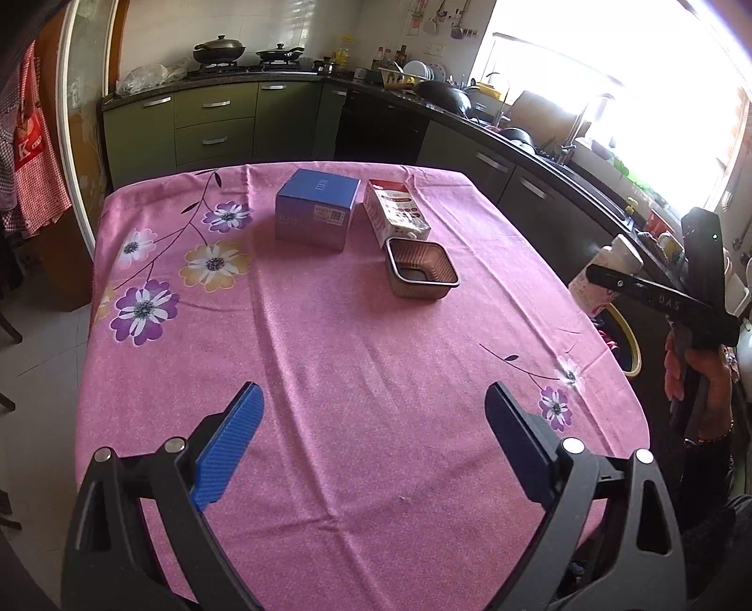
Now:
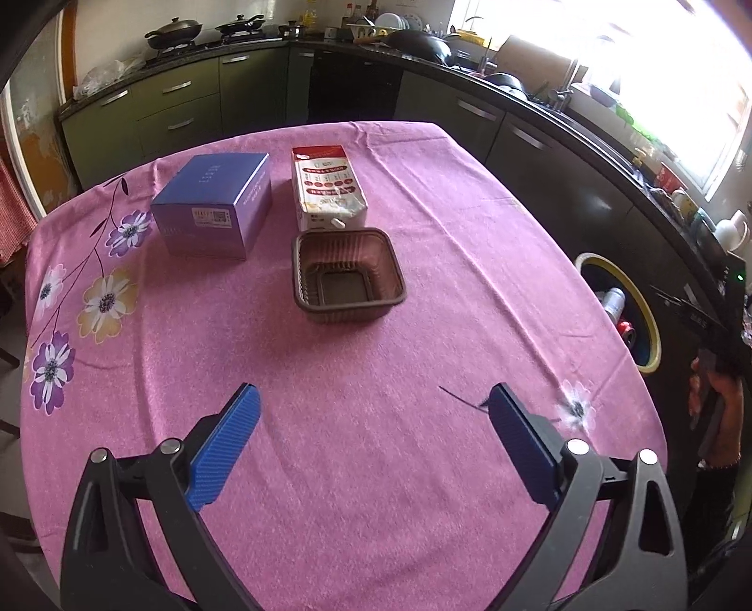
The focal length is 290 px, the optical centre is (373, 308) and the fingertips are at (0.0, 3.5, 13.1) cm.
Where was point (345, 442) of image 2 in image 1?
[425, 369]
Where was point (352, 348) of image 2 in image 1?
[423, 314]
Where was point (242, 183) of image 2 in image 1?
[351, 195]
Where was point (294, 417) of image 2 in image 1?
[390, 351]
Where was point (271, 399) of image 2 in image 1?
[373, 339]
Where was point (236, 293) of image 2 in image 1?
[338, 271]
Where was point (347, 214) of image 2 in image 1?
[418, 230]
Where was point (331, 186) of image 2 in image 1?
[402, 211]
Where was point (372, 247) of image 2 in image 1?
[432, 255]
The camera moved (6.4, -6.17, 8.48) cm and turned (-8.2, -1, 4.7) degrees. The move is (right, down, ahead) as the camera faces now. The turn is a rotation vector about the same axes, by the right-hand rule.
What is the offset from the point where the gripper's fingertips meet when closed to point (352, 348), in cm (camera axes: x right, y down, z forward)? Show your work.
Same point in image 1: (423, 314)
Lens distortion: small
With the camera's turn undone = (423, 314) rotated by (8.2, 1, -4.7) degrees = (427, 268)
Disparity in y = 268 - 348 = -80 px
Pixels from centre = 268 - 308 = -40 px
Depth = (focal length × move down - pixels from centre × move ahead) / disparity = (290 × (-6.17) - (-40) × 8.48) / (-80) = (-1789.3 - (-339.2)) / (-80) = -1450.1 / (-80) = 18.1 cm
Right of the camera = (x - centre x) × depth / focal length = (352 - 373) × 18.1 / 290 = -1.3 cm
Down from the camera = (y - centre y) × depth / focal length = (348 - 308) × 18.1 / 290 = 2.5 cm
From the fingertips = (right, down, depth) - fingertips = (-1.3, 2.5, 18.1) - (0.0, 3.5, 13.1) = (-1.3, -1.0, 5.0) cm
Is that point where the fingertips would close? no
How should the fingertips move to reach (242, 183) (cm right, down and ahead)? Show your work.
Same point in image 1: (351, 195)
Lens distortion: too large to triangulate
Estimated depth ≈ 17.7 cm
Right of the camera ≈ -9.3 cm
Down from the camera ≈ -8.9 cm
From the fingertips = (right, down, depth) - fingertips = (-9.3, -8.9, 17.7) - (0.0, 3.5, 13.1) = (-9.3, -12.4, 4.6) cm
Is that point where the fingertips would close? no
